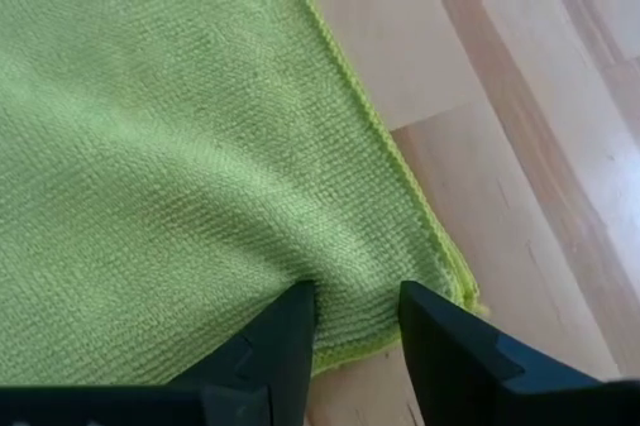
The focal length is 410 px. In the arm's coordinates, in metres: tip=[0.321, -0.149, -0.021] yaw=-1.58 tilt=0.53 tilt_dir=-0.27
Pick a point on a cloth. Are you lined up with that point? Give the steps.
Cloth: pixel (350, 297)
Spot straight below the gripper: (357, 299)
Gap right in the image ≈ -0.003 m
Gap up in the image ≈ 0.001 m
Image right, in the arm's axes = (cos(yaw), sin(yaw)) = (cos(-1.58), sin(-1.58)) = (-0.009, -1.000)
Image up, in the arm's axes = (-sin(yaw), cos(yaw)) = (1.000, -0.009)
Move = gap right · image right + gap up · image up = -0.003 · (-0.009, -1.000) + 0.001 · (1.000, -0.009) = (0.001, 0.003) m
New position = tip + move = (0.321, -0.149) + (0.001, 0.003) = (0.322, -0.146) m
Distance to move = √(0.001² + 0.003²) = 0.003 m
Lined up (within 0.02 m)? 0.003 < 0.02, so yes
